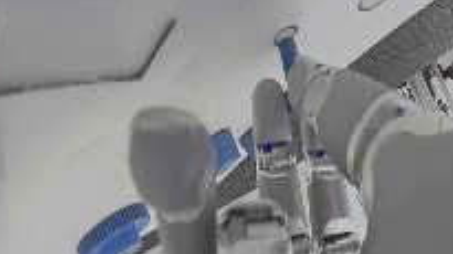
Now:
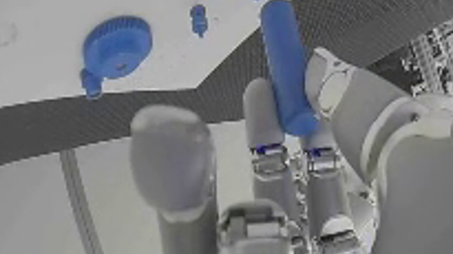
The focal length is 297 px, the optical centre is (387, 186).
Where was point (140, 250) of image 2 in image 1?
out of view
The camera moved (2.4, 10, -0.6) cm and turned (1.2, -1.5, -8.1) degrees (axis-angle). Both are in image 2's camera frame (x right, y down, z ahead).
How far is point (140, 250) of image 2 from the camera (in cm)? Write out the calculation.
Same point in image 1: out of view, so can't triangulate
Estimated depth: about 80.3 cm
